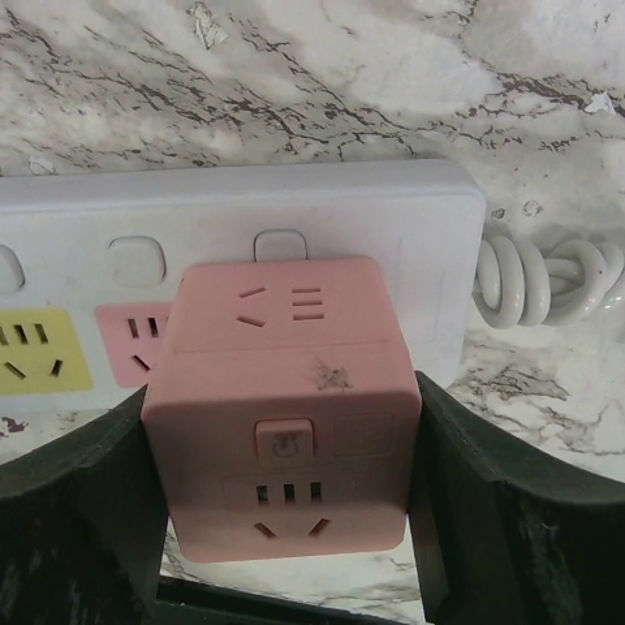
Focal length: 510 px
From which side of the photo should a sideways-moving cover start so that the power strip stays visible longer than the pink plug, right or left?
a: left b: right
b
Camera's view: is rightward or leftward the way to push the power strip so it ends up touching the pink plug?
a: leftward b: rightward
b
